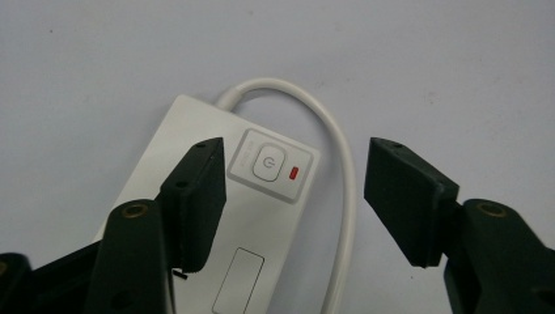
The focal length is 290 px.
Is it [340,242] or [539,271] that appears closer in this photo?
[539,271]

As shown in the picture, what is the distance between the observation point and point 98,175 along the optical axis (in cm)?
16.1

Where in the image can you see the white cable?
(348, 172)

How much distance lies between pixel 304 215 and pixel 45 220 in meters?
0.141

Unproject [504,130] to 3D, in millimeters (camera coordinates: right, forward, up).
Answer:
(157, 194, 19)

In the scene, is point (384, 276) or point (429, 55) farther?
point (429, 55)

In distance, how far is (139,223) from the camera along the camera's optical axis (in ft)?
0.216

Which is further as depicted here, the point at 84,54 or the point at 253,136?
the point at 84,54

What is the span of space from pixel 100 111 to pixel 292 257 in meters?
0.144

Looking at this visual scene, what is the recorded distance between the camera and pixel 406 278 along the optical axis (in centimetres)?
16.0

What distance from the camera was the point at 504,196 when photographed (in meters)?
0.180

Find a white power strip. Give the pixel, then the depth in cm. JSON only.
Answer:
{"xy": [234, 221], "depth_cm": 13.7}

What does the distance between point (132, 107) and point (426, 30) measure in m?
0.215

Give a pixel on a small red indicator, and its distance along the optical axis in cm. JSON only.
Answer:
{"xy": [293, 173], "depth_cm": 14.5}

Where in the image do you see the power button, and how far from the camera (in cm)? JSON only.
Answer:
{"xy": [268, 162], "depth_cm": 14.5}

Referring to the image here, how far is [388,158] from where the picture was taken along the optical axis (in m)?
0.091

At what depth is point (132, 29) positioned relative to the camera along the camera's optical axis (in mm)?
190

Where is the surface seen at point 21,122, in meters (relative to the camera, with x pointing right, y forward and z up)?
(-0.150, 0.165, 0.021)

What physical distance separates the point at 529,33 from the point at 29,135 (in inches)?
14.09

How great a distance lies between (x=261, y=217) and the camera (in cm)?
13.9

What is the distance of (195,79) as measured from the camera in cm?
18.4
